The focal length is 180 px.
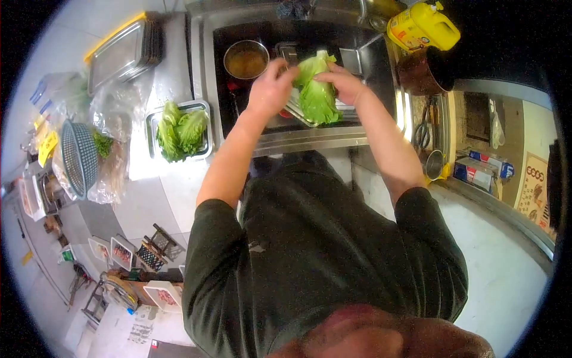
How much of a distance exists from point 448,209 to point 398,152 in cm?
53.1

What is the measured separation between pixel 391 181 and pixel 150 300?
7.057 ft

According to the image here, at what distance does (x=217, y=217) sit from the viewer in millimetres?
281

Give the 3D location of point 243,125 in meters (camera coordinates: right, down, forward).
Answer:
(-0.072, -0.121, 0.352)

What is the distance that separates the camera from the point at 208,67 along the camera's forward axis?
45.7 cm

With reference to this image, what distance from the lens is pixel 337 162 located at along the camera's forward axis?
57.19 inches

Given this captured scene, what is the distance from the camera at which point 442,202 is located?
53.6cm

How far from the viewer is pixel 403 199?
295 millimetres

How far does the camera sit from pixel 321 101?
35.8 centimetres

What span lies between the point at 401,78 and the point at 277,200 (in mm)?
687

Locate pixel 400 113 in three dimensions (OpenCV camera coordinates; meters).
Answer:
(0.475, -0.285, 0.566)

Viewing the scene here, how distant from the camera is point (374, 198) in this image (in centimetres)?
116.9

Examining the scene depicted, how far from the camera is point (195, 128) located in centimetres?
48.1

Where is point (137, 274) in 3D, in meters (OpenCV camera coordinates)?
(-1.551, 0.969, 1.374)

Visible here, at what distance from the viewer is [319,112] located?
36.9cm
